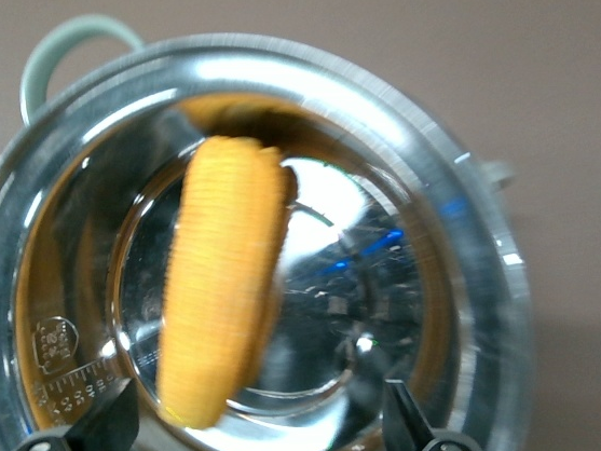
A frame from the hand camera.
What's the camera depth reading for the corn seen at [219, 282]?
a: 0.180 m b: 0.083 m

a

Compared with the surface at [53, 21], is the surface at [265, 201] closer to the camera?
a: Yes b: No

a

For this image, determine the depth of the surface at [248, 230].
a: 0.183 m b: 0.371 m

a

